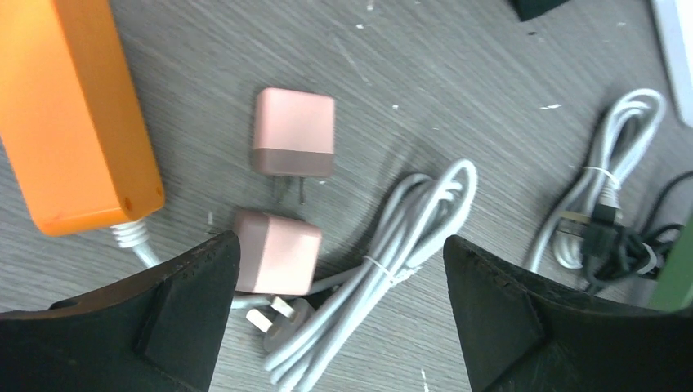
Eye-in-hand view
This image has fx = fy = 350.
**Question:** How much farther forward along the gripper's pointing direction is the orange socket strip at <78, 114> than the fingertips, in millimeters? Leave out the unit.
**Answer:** 15

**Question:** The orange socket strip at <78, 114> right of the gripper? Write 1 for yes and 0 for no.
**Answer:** 0

